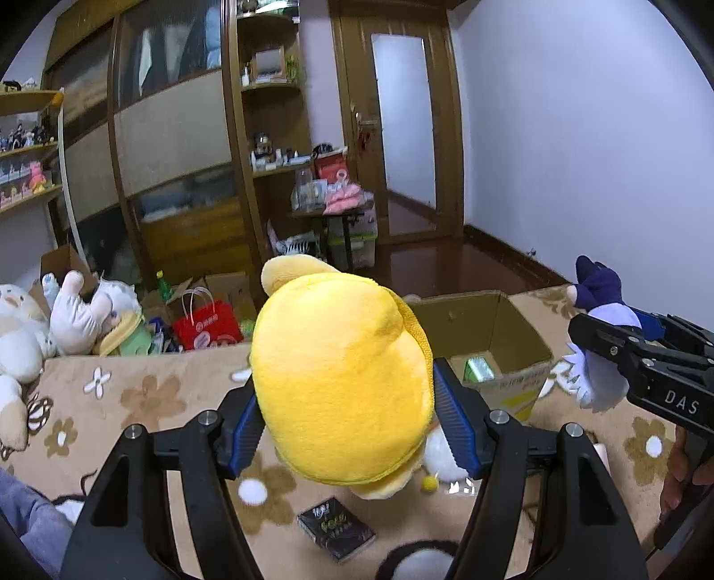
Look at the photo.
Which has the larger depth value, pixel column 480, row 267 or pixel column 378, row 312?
pixel column 480, row 267
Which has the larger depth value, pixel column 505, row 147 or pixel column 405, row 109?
pixel column 405, row 109
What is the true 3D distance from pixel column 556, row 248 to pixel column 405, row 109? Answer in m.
1.36
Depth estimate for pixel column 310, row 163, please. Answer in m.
1.30
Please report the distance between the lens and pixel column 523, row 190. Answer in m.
1.37
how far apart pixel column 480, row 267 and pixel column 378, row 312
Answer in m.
1.77
